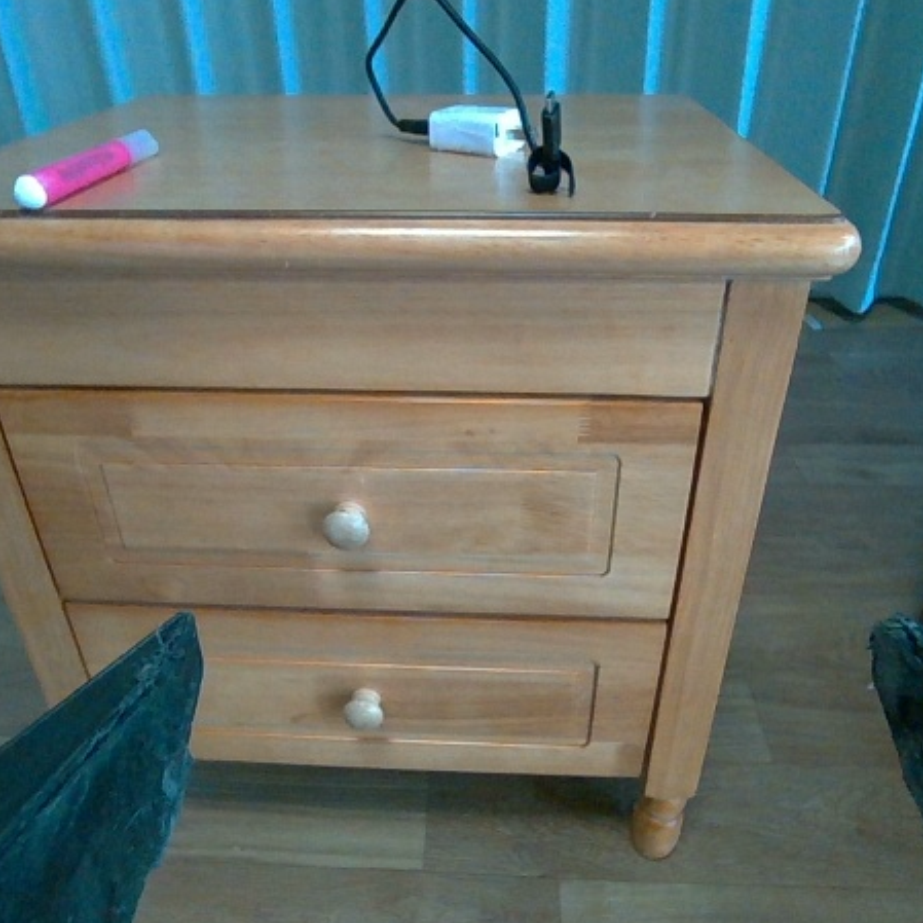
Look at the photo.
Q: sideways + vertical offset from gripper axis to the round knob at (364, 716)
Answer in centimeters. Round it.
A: In the gripper's own frame, pointing the fingers straight at the round knob at (364, 716) calls for a shift of 7 centimeters to the left and 34 centimeters down.
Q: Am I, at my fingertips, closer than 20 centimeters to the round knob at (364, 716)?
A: Nope.
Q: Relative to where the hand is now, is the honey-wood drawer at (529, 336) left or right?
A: The answer is right.
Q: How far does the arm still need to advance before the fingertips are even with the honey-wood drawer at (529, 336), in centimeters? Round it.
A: That'd be 29 centimeters.
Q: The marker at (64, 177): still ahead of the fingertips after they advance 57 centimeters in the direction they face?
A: Nope.
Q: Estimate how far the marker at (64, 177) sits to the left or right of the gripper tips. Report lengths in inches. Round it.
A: Best guess: 8 inches to the left.
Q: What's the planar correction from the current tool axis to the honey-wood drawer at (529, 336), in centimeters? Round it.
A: Go 3 centimeters to the right and 8 centimeters down.
